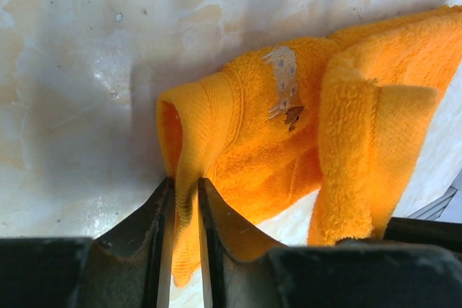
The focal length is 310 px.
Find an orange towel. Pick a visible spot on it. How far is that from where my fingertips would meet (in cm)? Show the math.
Where the fingertips would meet: pixel (185, 186), depth ≈ 14.9 cm
Orange towel: pixel (309, 112), depth ≈ 16.2 cm
Ahead = object depth - fingertip depth = 16.2 - 14.9 = 1.3 cm
Right of the fingertips ≈ 6.4 cm
Down from the fingertips ≈ -3.6 cm
Straight-line distance = √(ahead² + right² + down²) = √(1.3² + 6.4² + (-3.6)²) = 7.5 cm
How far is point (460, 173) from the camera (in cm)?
64.8
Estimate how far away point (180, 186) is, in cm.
13.1
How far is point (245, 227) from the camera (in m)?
0.09
